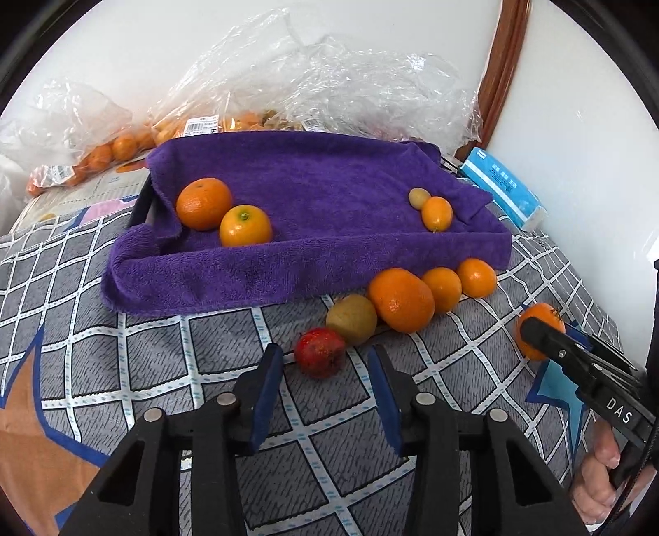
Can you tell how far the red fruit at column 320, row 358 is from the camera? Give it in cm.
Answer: 11.0
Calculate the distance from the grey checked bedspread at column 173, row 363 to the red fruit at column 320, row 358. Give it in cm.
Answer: 7.3
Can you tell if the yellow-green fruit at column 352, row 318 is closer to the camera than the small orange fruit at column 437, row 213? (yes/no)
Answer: Yes
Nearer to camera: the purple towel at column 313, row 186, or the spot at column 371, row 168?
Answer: purple towel at column 313, row 186
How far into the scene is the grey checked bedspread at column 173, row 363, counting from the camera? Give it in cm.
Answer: 10.5
